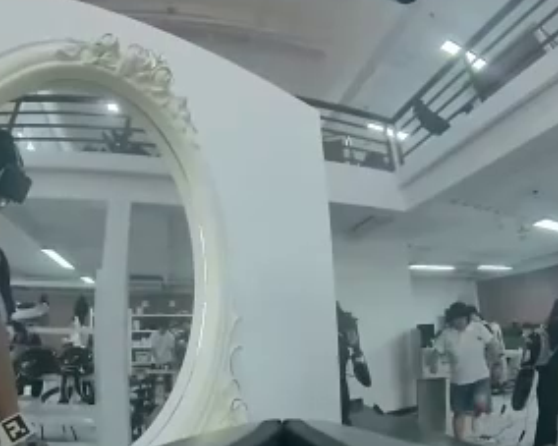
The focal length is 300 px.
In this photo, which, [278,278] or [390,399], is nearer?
[278,278]

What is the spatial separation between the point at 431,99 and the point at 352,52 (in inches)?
83.85

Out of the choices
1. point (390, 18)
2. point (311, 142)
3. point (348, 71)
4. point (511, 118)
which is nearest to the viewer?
point (311, 142)

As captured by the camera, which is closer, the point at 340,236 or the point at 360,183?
the point at 360,183

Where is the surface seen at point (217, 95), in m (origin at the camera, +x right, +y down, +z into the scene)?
(-0.230, -0.490, 1.103)

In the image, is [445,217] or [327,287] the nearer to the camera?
[327,287]

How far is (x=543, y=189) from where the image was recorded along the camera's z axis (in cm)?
306.6

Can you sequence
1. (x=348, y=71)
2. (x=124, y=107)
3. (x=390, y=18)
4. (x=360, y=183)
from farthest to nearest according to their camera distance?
(x=348, y=71) → (x=390, y=18) → (x=360, y=183) → (x=124, y=107)

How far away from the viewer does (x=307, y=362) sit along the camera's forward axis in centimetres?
84.8

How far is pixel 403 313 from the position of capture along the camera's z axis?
4177 millimetres

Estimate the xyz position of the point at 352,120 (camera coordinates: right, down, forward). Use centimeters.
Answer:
(94.8, -134.5, 381.6)

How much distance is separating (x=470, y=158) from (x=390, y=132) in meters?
1.405

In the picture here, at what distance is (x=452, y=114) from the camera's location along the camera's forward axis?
299.8 centimetres

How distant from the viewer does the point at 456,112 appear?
292.0 cm

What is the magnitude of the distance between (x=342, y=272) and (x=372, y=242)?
29.14 inches

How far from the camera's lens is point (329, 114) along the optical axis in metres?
3.708

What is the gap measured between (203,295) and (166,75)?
1.376 feet

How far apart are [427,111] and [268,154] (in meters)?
3.122

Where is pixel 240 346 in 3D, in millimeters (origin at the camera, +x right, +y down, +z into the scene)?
(-82, 262, 589)

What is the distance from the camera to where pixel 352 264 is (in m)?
4.196

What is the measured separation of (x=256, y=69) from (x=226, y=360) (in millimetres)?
5700

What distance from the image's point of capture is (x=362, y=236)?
442.6cm

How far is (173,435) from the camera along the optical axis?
37.9 centimetres
